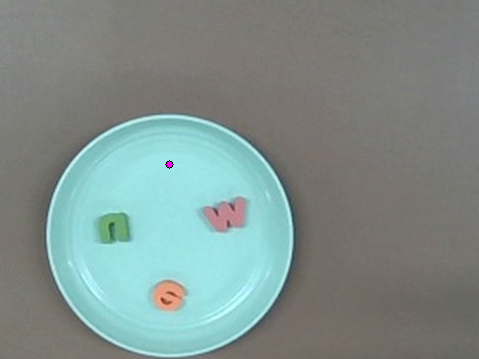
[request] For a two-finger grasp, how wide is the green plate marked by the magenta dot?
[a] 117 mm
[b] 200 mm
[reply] b
